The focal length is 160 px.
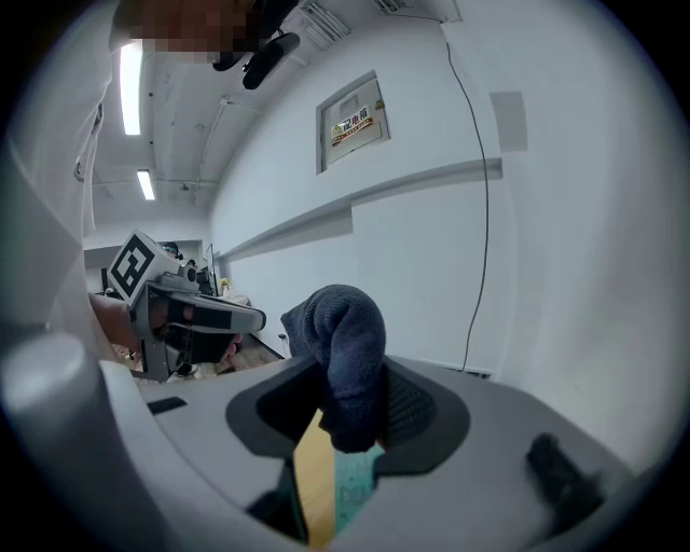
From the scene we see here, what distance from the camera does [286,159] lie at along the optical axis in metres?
1.059

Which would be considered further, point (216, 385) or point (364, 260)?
point (364, 260)

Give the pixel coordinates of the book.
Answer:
(354,490)

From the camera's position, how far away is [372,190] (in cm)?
68.0

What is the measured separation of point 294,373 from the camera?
0.246 feet

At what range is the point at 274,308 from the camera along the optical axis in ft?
5.623

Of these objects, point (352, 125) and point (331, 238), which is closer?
point (352, 125)

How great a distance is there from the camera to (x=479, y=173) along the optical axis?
42.1 centimetres

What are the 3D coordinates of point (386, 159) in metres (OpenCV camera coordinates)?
(0.167, -0.480, 0.581)

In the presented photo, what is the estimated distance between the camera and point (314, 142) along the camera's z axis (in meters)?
0.847

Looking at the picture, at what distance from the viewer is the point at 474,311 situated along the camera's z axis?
49.6cm

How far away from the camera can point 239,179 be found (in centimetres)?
178.8

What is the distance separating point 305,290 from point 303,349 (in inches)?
48.32

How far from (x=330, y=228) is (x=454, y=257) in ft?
2.485

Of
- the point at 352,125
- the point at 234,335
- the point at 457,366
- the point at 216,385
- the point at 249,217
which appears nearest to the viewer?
the point at 216,385

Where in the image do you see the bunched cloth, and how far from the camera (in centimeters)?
[342, 340], 8.6 centimeters

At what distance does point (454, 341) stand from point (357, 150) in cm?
98.7

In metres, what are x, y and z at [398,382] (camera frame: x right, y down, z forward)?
(0.027, 0.056, 0.074)

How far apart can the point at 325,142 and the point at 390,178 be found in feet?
1.934
